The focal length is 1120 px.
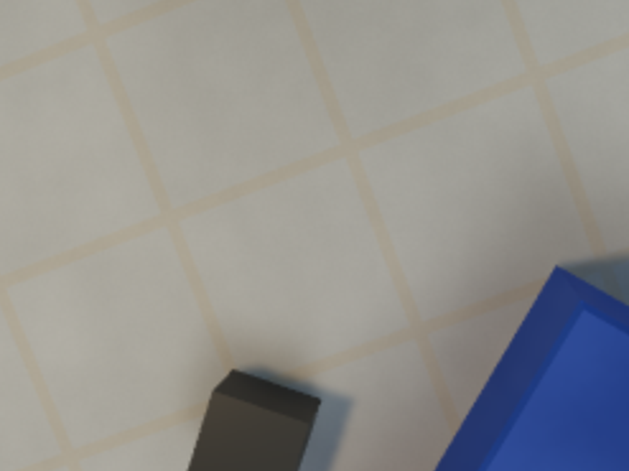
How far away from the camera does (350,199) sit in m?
0.32

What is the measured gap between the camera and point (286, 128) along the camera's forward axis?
31.5 centimetres

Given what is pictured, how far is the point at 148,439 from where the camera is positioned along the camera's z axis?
329 mm

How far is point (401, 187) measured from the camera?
0.31m

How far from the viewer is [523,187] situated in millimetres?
308

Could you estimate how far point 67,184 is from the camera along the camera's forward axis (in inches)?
12.80

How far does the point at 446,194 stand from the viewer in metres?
0.31

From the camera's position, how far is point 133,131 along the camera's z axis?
0.32 m
